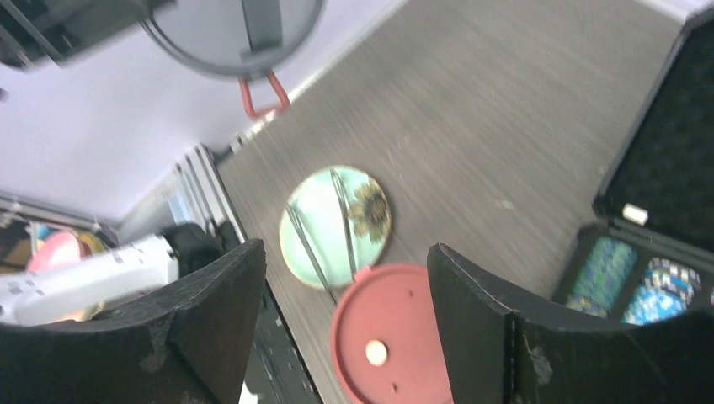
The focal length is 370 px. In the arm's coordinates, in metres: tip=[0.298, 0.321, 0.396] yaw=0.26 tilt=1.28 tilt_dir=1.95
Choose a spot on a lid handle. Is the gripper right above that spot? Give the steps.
Lid handle: pixel (284, 97)
Going straight down, the gripper lands at: (462, 320)
Offset right in the picture ≈ -0.095 m
Offset up in the picture ≈ 0.170 m
Picture right, in the arm's axes = (cos(yaw), sin(yaw)) = (cos(0.26), sin(0.26)) = (0.966, 0.257)
Picture up, in the arm's axes = (-sin(yaw), cos(yaw)) = (-0.257, 0.966)
Move = offset right · picture right + offset up · picture up = -0.095 · (0.966, 0.257) + 0.170 · (-0.257, 0.966) = (-0.135, 0.140) m
New position = tip + move = (0.298, 0.321) + (-0.135, 0.140) = (0.163, 0.461) m
Length of the move = √((-0.135)² + 0.140²) = 0.194 m
Lined up (within 0.02 m)? 0.194 ≥ 0.02, so no
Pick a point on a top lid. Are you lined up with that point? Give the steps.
Top lid: pixel (655, 193)
Going straight down, the gripper lands at: (462, 320)
Offset right in the picture ≈ 0.221 m
Offset up in the picture ≈ 0.114 m
Picture right, in the arm's axes = (cos(yaw), sin(yaw)) = (cos(0.26), sin(0.26)) = (0.966, 0.257)
Picture up, in the arm's axes = (-sin(yaw), cos(yaw)) = (-0.257, 0.966)
Move = offset right · picture right + offset up · picture up = 0.221 · (0.966, 0.257) + 0.114 · (-0.257, 0.966) = (0.184, 0.167) m
New position = tip + move = (0.298, 0.321) + (0.184, 0.167) = (0.482, 0.488) m
Length of the move = √(0.184² + 0.167²) = 0.248 m
Lined up (within 0.02 m)? 0.248 ≥ 0.02, so no
